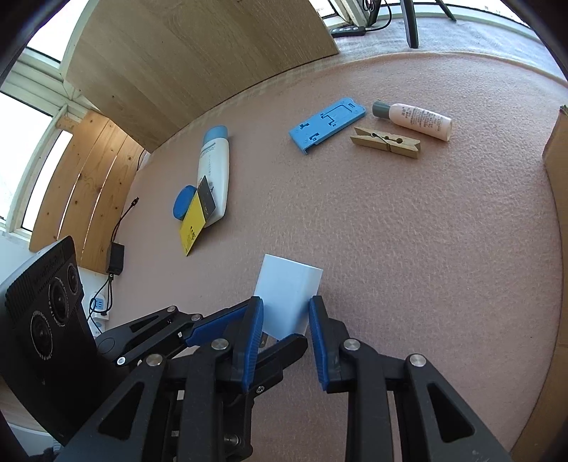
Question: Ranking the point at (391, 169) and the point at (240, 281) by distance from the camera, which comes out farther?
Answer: point at (240, 281)

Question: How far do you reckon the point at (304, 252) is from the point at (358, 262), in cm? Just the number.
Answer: 4.4

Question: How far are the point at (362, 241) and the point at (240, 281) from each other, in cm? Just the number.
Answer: 11.4

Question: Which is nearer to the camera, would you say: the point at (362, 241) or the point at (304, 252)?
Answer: point at (362, 241)

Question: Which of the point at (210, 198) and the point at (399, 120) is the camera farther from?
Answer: point at (210, 198)

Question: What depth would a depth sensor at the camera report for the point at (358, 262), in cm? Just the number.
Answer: 14.8

